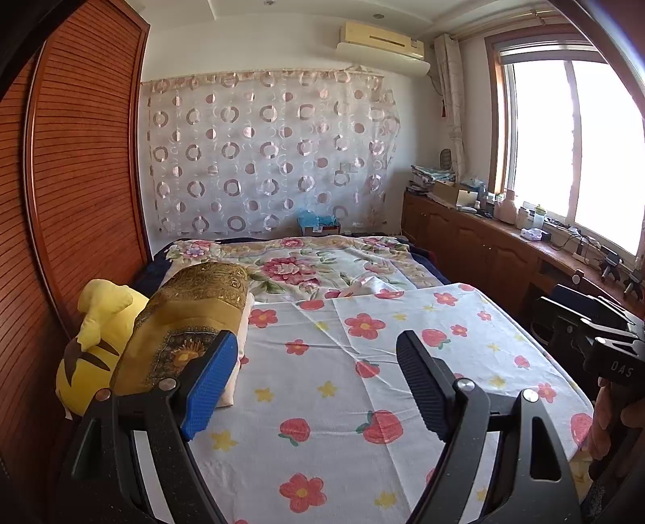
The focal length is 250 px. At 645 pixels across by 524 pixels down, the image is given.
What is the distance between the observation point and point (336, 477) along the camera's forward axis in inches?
7.16

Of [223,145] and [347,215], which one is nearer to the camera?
[223,145]

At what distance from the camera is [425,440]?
212 millimetres

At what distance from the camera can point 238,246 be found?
137.3cm

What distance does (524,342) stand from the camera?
0.332 m

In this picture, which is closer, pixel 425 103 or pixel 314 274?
pixel 314 274

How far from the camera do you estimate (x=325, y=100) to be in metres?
1.713

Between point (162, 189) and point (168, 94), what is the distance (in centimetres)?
85.2

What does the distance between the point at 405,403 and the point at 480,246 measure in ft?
4.867

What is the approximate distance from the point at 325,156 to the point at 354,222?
64.8 centimetres

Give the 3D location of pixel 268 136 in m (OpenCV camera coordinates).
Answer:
(-0.385, -1.087, 1.775)

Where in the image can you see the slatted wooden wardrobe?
(77,169)

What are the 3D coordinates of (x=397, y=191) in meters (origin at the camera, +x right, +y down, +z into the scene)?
(0.763, -0.753, 2.176)

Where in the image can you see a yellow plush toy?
(97, 347)

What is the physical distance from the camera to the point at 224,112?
5.255 feet

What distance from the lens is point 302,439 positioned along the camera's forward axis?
0.733ft

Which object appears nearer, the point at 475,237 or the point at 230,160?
the point at 475,237

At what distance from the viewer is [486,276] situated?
1309 mm

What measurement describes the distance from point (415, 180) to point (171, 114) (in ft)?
7.226
